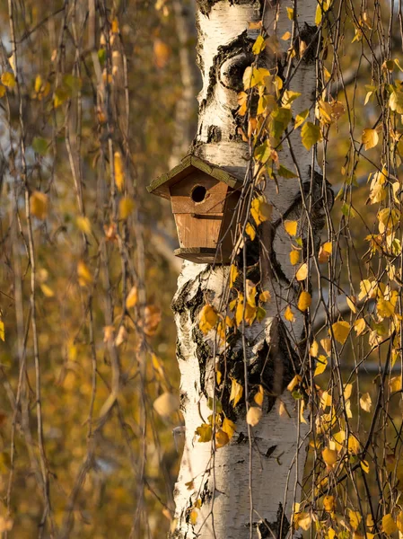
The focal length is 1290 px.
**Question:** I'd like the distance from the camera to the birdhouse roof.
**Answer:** 8.5 feet.

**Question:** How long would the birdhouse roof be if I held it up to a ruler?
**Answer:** 0.6 feet.

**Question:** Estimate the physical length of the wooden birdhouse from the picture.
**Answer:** 0.7 feet.

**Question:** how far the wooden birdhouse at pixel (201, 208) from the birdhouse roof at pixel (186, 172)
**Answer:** 0.3 feet.

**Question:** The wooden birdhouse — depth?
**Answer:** 8.6 feet.

